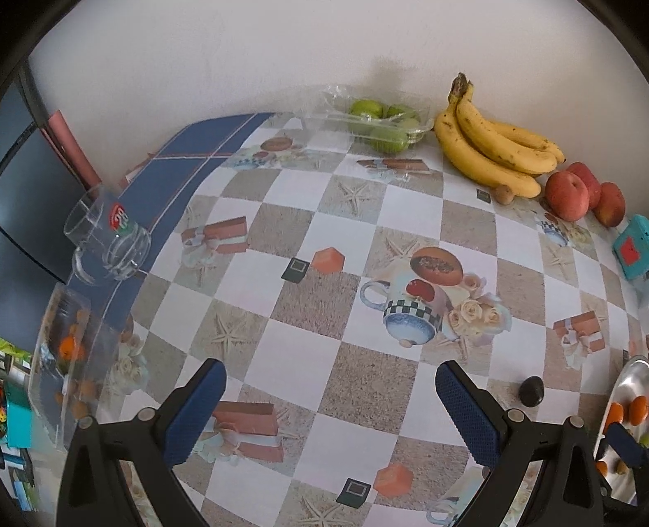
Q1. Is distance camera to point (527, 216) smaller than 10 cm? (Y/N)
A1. N

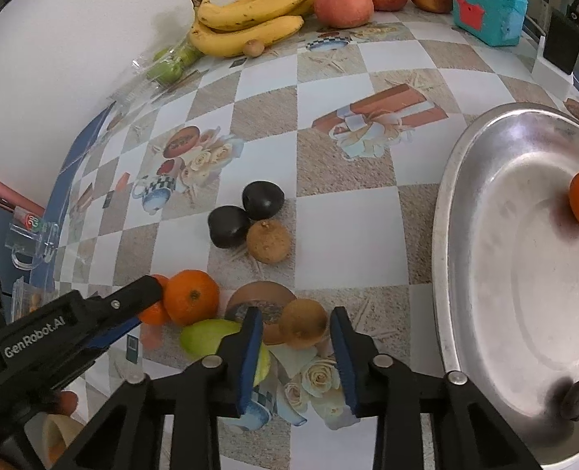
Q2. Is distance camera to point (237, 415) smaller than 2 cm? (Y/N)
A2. N

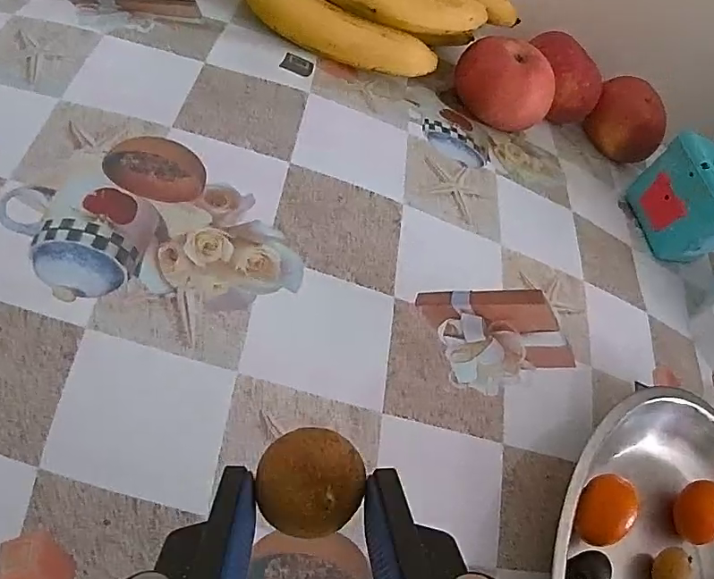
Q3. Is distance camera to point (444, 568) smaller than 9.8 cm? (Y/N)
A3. Y

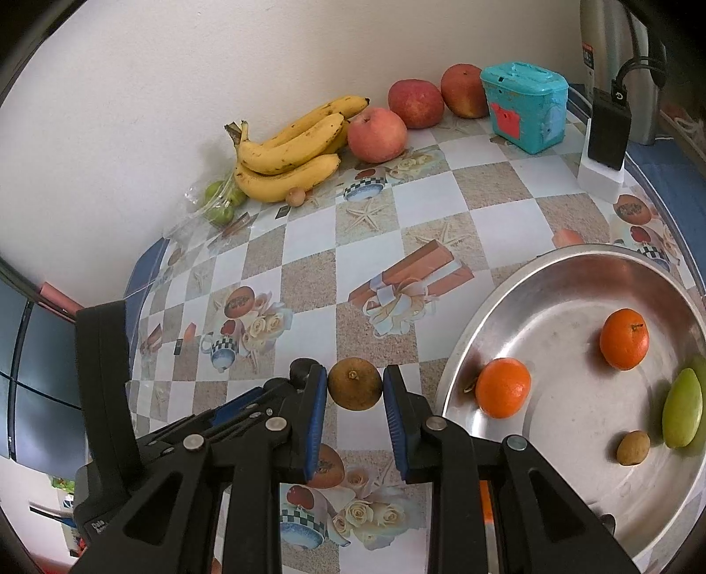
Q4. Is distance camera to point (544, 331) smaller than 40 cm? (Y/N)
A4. Y

